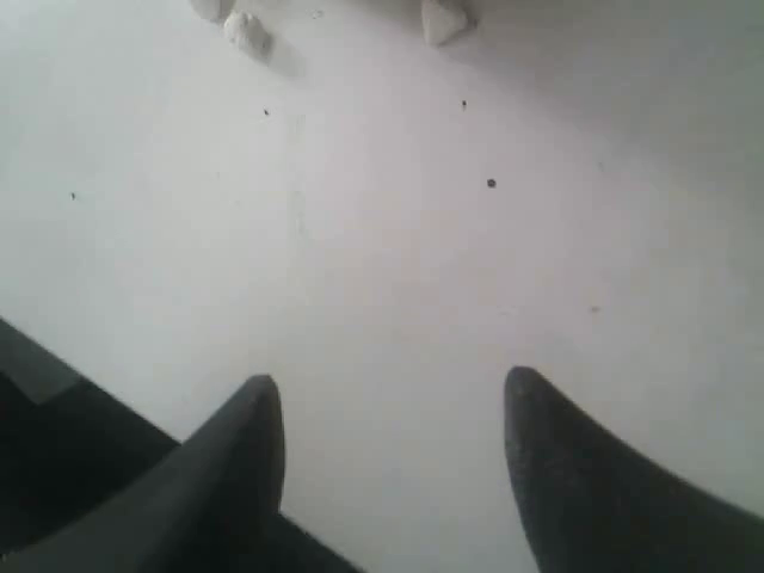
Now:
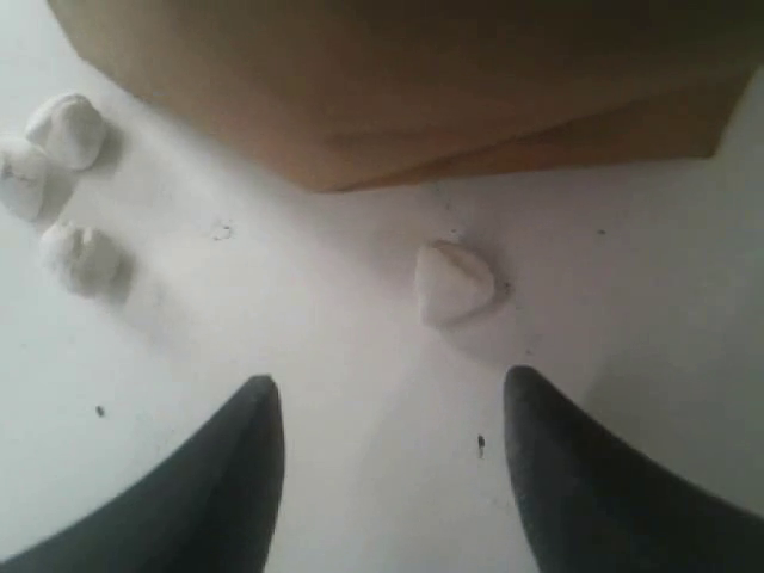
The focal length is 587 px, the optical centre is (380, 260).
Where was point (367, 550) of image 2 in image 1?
[406, 160]
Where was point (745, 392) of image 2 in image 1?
[604, 61]
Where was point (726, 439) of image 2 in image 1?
[593, 86]
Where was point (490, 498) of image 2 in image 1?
[468, 129]
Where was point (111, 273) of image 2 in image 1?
[262, 41]
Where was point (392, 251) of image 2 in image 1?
[411, 11]
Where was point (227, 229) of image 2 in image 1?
[319, 12]
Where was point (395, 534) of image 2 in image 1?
[420, 151]
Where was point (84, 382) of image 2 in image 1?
[255, 97]
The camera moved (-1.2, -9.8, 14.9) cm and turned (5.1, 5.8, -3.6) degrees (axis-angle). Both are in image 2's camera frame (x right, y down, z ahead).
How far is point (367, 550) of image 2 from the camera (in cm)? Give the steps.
Same point in image 1: (406, 160)
Lens distortion: small
Without the rotation = (406, 160) rotated by (-5.1, -5.8, 3.6) degrees = (351, 213)
Shift in y = 213 - 550 = -337 px
Pixels from centre = 213 - 260 = -47 px
Depth = (focal length · move down - pixels from centre · move ahead) / shift = (587 · (-9.8) - (-47) · 14.9) / (-337) = (-5752.6 - (-700.3)) / (-337) = -5052.3 / (-337) = 15.0 cm
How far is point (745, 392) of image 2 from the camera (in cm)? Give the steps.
Same point in image 1: (604, 61)
Lens distortion: small
Without the rotation = (604, 61) rotated by (-5.1, -5.8, 3.6) degrees = (543, 135)
Shift in y = 135 - 392 = -257 px
Pixels from centre = 135 - 260 = -125 px
Depth = (focal length · move down - pixels from centre · move ahead) / shift = (587 · (-9.8) - (-125) · 14.9) / (-257) = (-5752.6 - (-1862.5)) / (-257) = -3890.1 / (-257) = 15.1 cm
